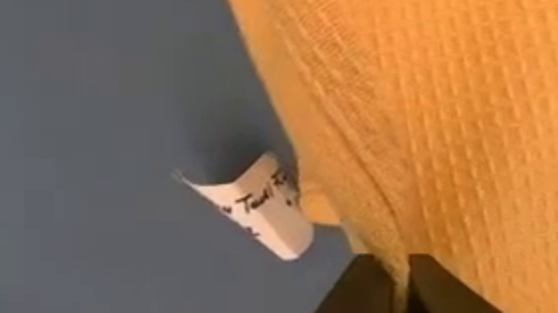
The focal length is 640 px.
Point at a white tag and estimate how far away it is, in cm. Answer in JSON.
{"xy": [252, 208], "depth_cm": 19.5}
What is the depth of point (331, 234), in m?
0.208
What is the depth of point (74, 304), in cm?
24.5
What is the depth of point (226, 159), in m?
0.203
